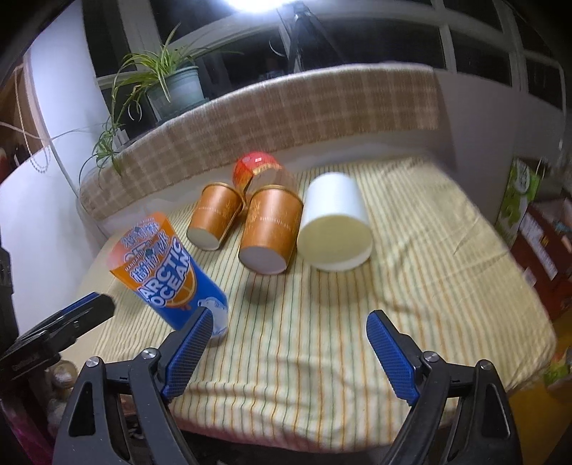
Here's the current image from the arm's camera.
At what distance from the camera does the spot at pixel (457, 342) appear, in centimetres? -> Roughly 13.2 centimetres.
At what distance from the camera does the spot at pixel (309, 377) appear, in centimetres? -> Roughly 15.7 centimetres.
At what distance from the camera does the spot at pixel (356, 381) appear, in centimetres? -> Roughly 14.3 centimetres.
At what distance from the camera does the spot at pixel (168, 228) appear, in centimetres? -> Roughly 14.6 centimetres.
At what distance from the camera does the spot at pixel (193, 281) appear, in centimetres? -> Roughly 16.7 centimetres.
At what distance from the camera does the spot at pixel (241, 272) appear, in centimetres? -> Roughly 26.6 centimetres.
